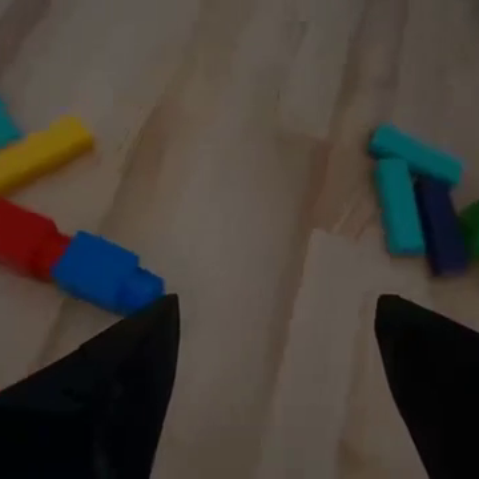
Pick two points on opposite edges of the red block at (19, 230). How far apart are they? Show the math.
Real size: about 3.3 cm
Edge pixels: (5, 265), (28, 211)
Size in the image = sqrt((28 - 5)^2 + (265 - 211)^2) = 59 px
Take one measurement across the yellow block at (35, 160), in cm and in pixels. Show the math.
Real size: about 2.5 cm
Edge pixels: (24, 139), (42, 173)
Size in the image = sqrt((42 - 24)^2 + (173 - 139)^2) = 38 px
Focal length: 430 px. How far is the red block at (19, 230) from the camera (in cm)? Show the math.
Depth = focal length * real size / size in the image = 430 * 3.3 / 59 = 24.1 cm
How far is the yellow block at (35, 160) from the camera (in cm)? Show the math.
Depth = focal length * real size / size in the image = 430 * 2.5 / 38 = 28.3 cm
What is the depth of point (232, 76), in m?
0.354
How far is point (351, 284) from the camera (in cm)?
30.3
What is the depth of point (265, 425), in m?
0.257
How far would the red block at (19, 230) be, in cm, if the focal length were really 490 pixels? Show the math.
Depth = focal length * real size / size in the image = 490 * 3.3 / 59 = 27.4 cm
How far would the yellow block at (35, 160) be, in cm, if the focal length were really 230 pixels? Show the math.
Depth = focal length * real size / size in the image = 230 * 2.5 / 38 = 15.1 cm
